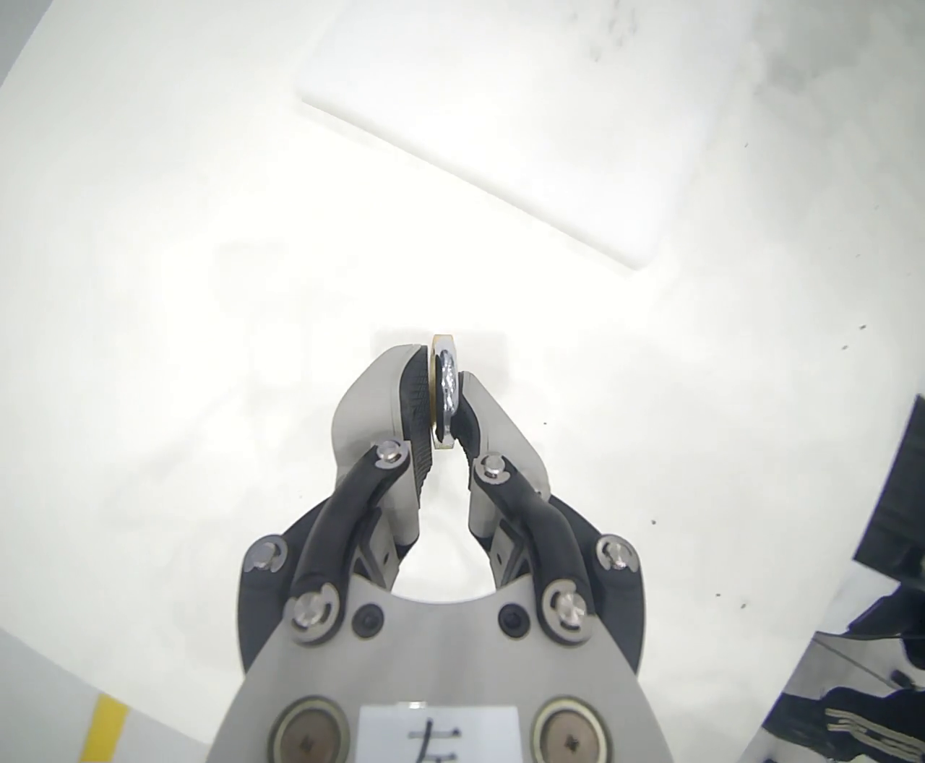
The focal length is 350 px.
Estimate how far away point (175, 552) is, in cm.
17.2
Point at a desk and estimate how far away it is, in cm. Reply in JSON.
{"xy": [181, 253], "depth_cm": 16.5}
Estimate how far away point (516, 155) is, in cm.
17.4
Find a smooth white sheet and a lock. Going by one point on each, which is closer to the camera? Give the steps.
Smooth white sheet: at (548, 129), depth ≈ 17.4 cm
Lock: at (441, 389), depth ≈ 10.1 cm
Compare the depths: 10.1 < 17.4
Answer: lock
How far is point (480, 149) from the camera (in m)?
0.173
